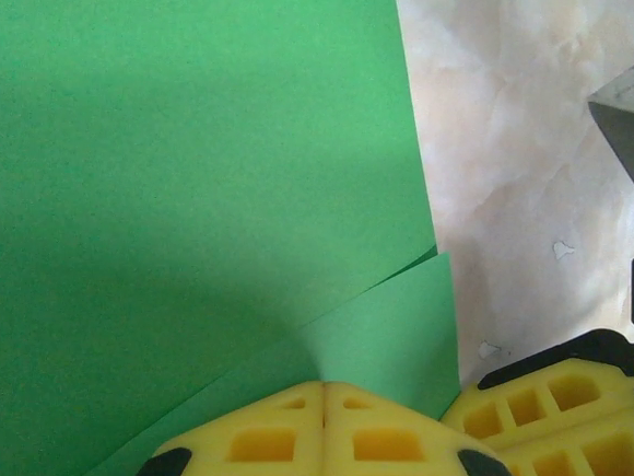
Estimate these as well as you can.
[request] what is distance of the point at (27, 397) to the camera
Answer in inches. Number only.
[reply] 2.4
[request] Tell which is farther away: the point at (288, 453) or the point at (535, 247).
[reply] point at (535, 247)
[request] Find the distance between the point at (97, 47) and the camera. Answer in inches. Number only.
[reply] 2.5
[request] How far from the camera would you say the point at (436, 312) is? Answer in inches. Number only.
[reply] 4.5
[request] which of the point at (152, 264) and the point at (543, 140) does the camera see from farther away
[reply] point at (543, 140)
